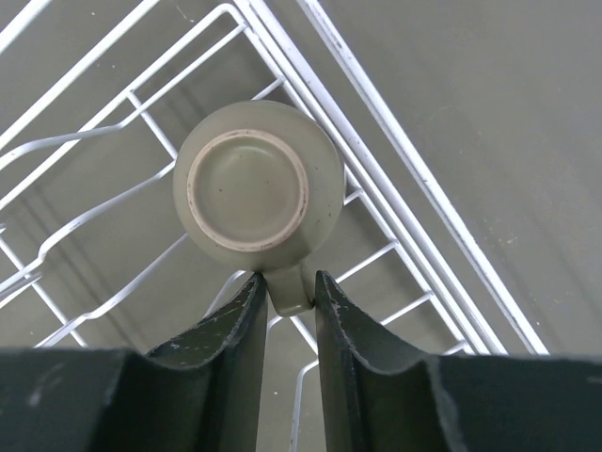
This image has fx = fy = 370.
distance from camera to the point at <557, 48> (inches): 7
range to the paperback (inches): Not found
the beige-olive mug distance from viewpoint (inches): 5
the point at <301, 296> depth from viewpoint (inches): 5
